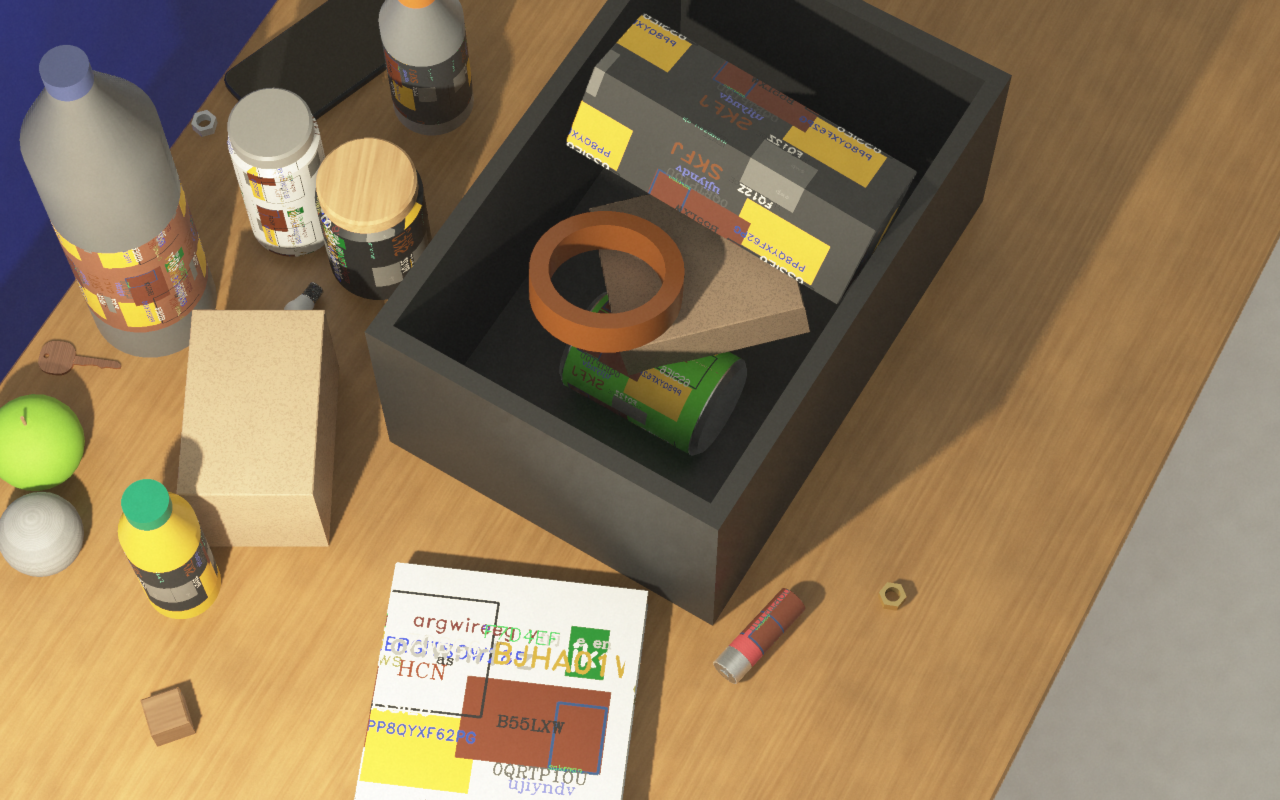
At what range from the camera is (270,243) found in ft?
6.039

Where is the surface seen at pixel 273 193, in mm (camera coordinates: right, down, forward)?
(-249, -141, 1769)

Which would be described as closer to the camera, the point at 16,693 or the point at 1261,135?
the point at 16,693

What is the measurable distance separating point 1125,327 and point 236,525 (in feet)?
2.077

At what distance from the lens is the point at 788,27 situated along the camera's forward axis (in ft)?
5.905

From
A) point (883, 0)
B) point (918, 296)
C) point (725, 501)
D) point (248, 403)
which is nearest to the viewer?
point (725, 501)

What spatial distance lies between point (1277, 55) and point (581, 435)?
2.158 feet

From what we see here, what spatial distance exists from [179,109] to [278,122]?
676mm

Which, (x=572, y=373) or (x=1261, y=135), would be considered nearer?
(x=572, y=373)

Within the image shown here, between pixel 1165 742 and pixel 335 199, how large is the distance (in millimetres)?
1014

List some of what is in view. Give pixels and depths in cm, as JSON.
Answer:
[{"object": "nut", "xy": [202, 117], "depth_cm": 190.3}, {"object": "bottle", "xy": [167, 550], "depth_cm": 164.6}]

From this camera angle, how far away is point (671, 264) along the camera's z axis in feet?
5.541

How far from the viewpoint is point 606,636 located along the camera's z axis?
170.9cm

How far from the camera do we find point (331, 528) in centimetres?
177.0

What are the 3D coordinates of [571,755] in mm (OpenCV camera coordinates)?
(-44, 229, 1675)

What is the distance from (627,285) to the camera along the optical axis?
1.721 meters

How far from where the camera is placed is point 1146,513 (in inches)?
96.42

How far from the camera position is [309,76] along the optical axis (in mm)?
1912
